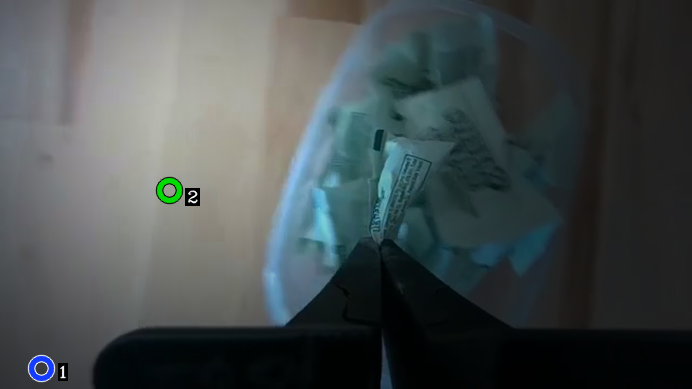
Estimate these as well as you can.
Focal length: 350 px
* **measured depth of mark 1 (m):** 0.16
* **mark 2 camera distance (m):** 0.17
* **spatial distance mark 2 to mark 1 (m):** 0.10
